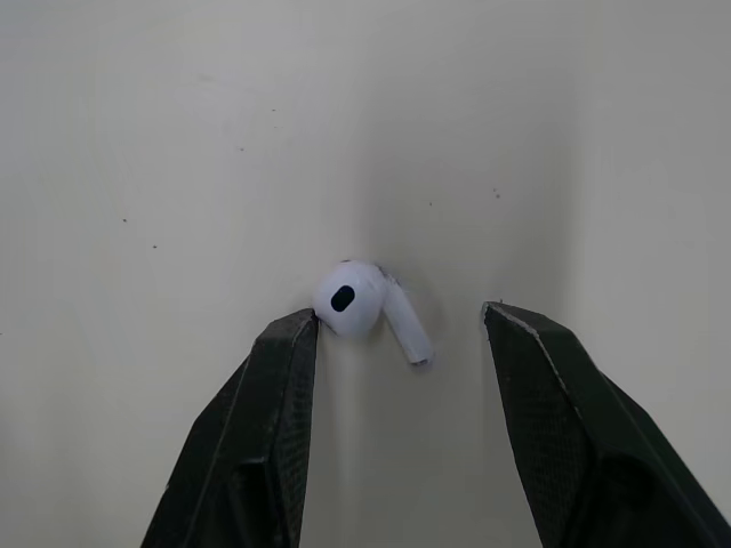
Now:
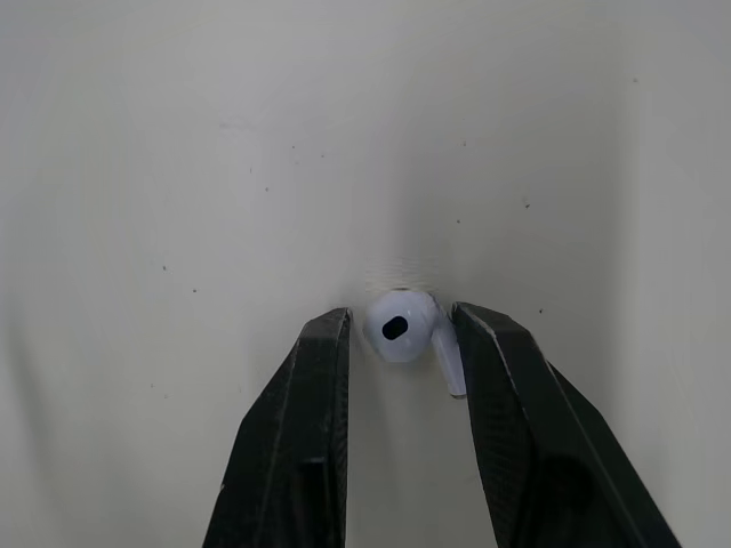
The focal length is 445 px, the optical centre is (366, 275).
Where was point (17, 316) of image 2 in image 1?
out of view
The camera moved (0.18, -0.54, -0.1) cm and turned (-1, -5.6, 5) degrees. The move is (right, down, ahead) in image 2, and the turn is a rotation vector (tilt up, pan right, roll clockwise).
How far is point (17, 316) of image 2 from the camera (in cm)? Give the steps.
Match in image 1: out of view, so can't triangulate
Depth ~ 11.3 cm
